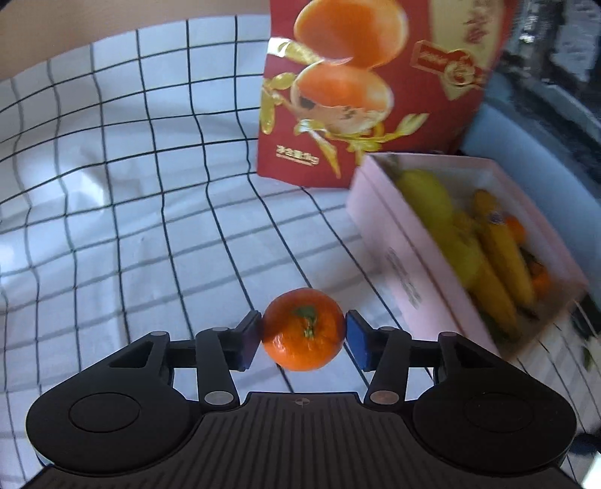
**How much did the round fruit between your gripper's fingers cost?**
I can't tell its price from the photo.

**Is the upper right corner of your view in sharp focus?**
No, the upper right corner looks blurry.

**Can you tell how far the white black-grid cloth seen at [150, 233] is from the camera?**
I'd estimate 22.3 cm.

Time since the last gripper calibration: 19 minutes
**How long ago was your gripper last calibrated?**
It was last calibrated 19 minutes ago.

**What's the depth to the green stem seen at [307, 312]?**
Around 13.0 cm.

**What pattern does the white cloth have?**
It has a grid of thin black lines.

